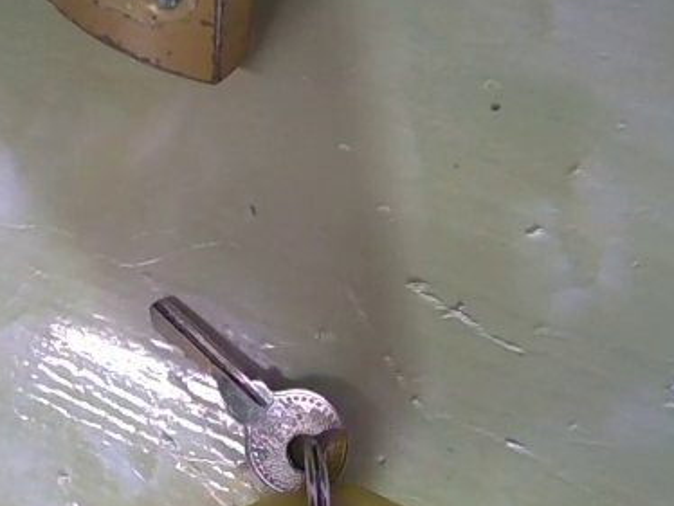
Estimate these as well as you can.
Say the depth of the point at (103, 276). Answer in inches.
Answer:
4.0
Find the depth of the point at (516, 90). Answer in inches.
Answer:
3.4
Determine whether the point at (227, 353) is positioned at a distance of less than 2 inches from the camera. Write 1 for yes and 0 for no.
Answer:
0
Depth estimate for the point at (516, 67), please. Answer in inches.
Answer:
3.4
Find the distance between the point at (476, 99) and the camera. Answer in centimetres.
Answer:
8.8
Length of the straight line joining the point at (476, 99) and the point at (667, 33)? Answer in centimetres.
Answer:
2.3
